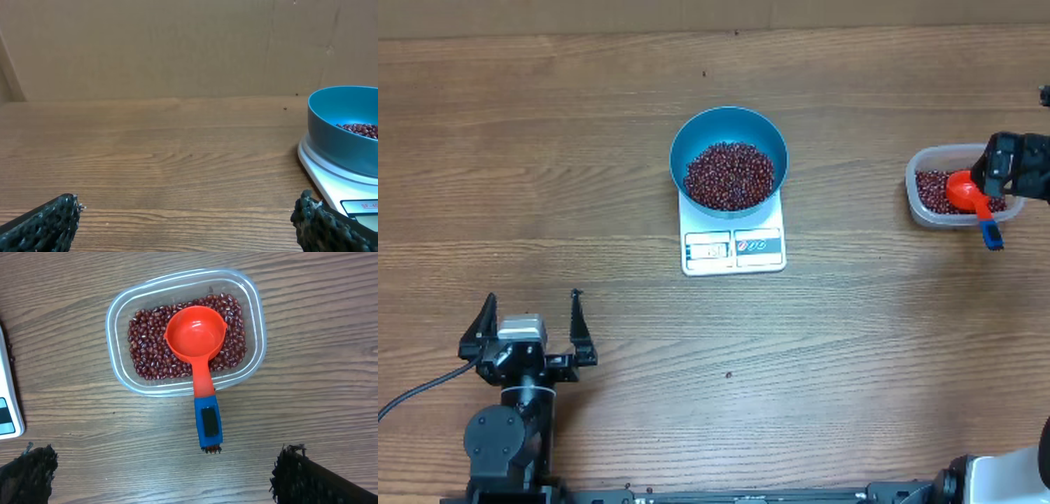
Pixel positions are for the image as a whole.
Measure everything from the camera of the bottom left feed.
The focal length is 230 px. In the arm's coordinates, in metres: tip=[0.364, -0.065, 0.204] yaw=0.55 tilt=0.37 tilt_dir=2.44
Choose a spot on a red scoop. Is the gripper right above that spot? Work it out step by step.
Red scoop: at (195, 332)
Spot straight below the gripper: (187, 391)
Error right in the picture ≈ 0.009 m
Error up in the picture ≈ 0.074 m
Picture right, in the arm's axes = (cos(yaw), sin(yaw)) = (cos(0.55), sin(0.55)) = (0.853, 0.523)
Picture up, in the arm's axes = (-sin(yaw), cos(yaw)) = (-0.523, 0.853)
Move = error right × picture right + error up × picture up = 0.009 × (0.853, 0.523) + 0.074 × (-0.523, 0.853) = (-0.031, 0.068) m
New position = tip + move = (0.364, -0.065) + (-0.031, 0.068) = (0.333, 0.003) m
Distance to move = √((-0.031)² + 0.068²) = 0.075 m
Lined up (within 0.02 m)? 0.075 ≥ 0.02, so no
